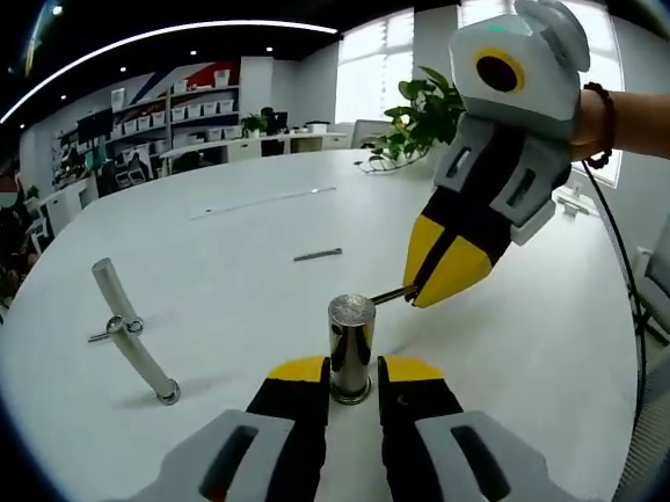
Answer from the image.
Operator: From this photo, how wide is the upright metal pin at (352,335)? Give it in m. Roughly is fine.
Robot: 0.02 m
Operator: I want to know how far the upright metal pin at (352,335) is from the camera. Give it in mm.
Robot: 92 mm
